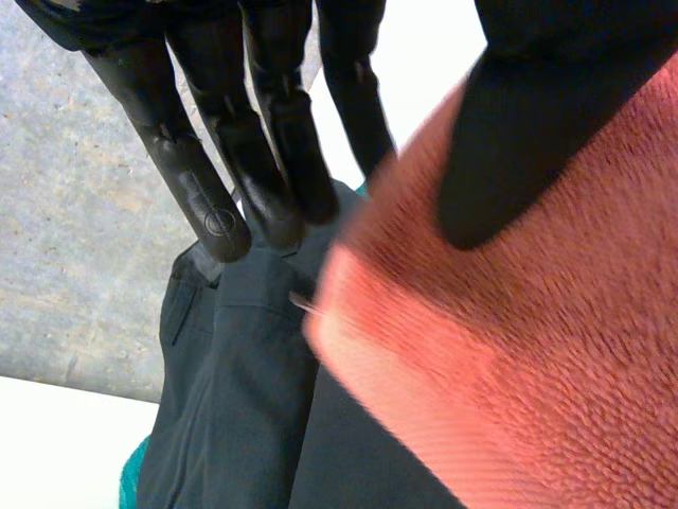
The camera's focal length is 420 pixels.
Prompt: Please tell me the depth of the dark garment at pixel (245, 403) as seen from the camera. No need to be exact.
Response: About 0.19m.

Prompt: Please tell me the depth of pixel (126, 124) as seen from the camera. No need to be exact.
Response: About 0.49m.

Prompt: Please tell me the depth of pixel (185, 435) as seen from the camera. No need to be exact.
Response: About 0.28m.

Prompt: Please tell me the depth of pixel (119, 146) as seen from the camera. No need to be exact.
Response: About 0.49m.

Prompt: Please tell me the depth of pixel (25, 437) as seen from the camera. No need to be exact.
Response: About 0.43m.

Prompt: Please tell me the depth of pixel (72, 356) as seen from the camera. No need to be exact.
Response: About 0.53m.

